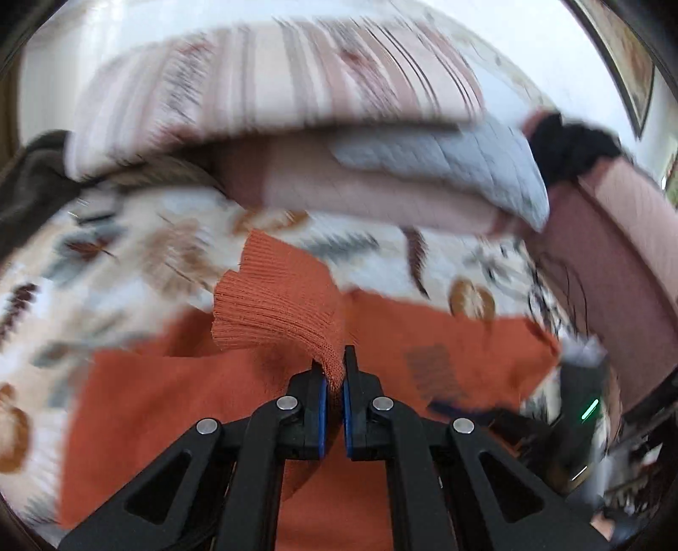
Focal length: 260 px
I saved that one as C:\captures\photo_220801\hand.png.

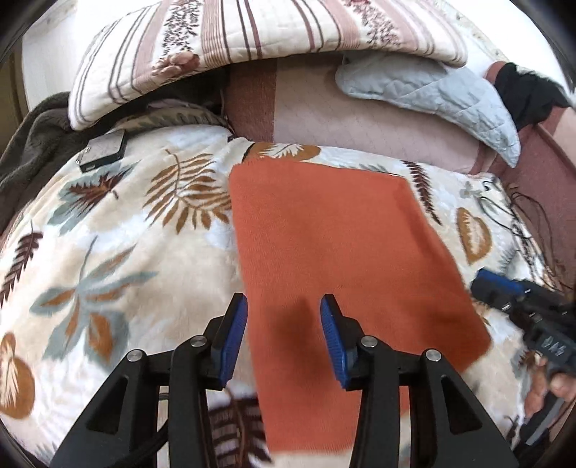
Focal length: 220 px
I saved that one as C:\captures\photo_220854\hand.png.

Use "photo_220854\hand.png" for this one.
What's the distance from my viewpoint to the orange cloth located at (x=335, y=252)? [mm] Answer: Its depth is about 188 mm.
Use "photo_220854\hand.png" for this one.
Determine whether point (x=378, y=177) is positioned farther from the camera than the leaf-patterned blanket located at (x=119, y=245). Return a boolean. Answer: True
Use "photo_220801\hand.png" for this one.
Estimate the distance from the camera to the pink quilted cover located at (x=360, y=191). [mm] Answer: Roughly 492 mm from the viewpoint.
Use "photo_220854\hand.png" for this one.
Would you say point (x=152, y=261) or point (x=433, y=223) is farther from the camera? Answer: The more distant is point (x=433, y=223).
